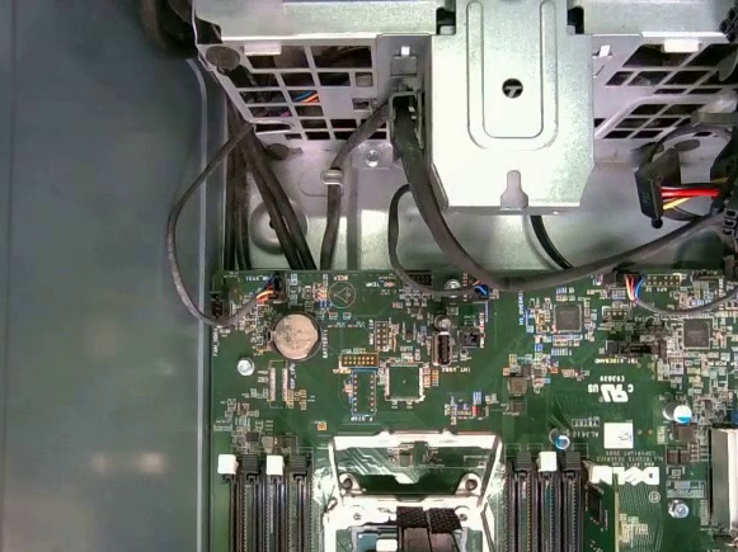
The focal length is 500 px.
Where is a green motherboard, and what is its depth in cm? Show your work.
Location: (554, 415)
Endpoints: (212, 437), (708, 440)
Size in the image = √((708 − 212)² + (440 − 437)²) = 496 px
True size ≈ 22.5 cm
Distance from the camera = focal length × true size / size in the image = 500 × 22.5 / 496 = 22.7 cm
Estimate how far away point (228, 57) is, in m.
0.163
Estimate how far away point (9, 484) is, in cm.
10.9
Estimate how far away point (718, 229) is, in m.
0.240
